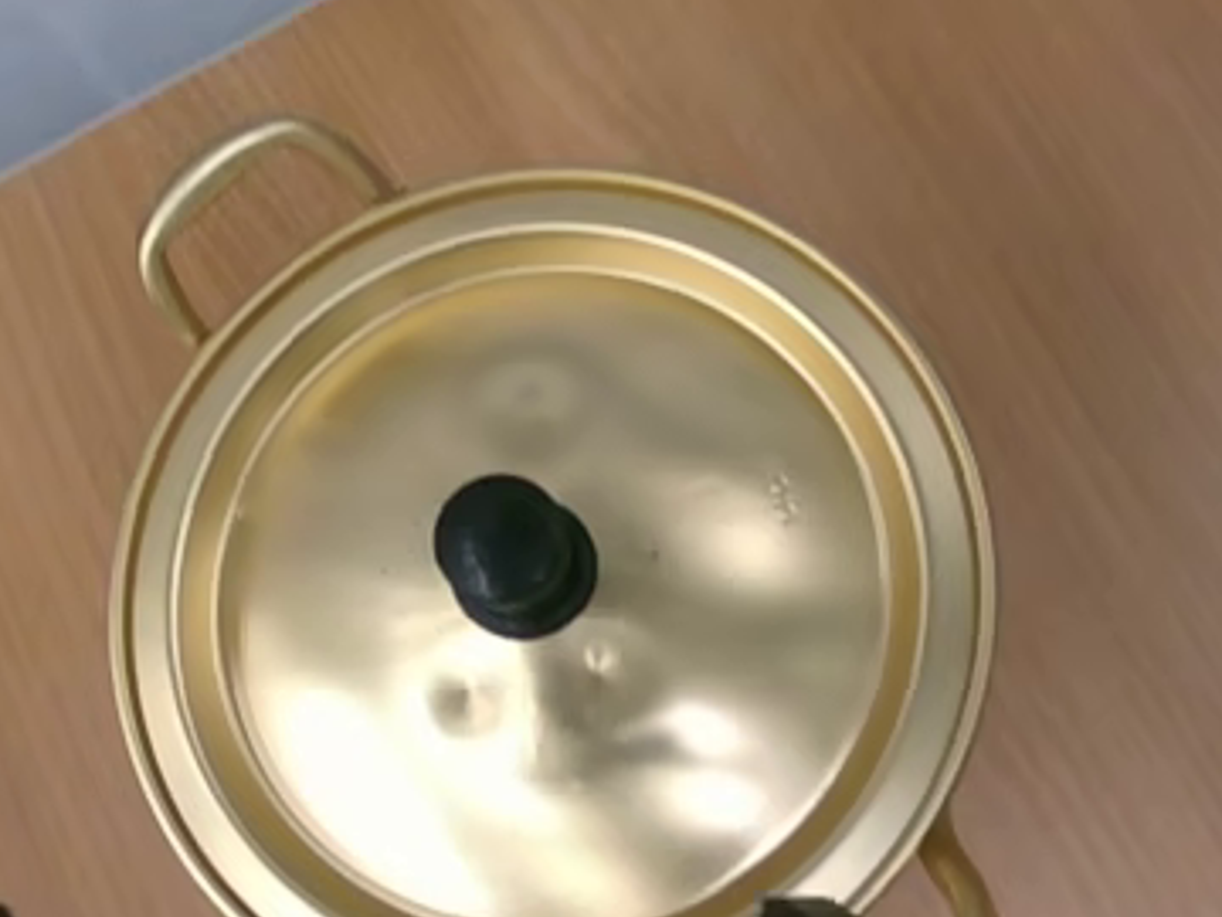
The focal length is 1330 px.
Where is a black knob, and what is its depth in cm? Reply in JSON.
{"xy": [514, 551], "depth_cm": 22.7}
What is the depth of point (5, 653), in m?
0.382
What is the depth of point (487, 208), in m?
0.263
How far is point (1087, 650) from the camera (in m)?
0.332
